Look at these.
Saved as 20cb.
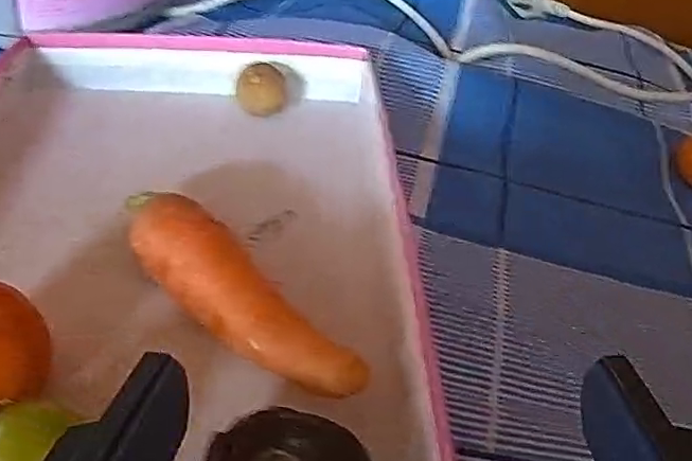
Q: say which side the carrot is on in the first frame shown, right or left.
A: left
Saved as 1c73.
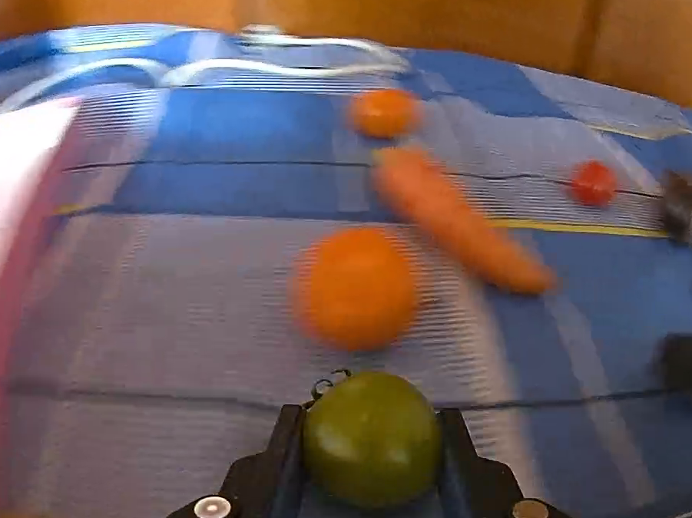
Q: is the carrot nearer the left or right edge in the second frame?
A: right
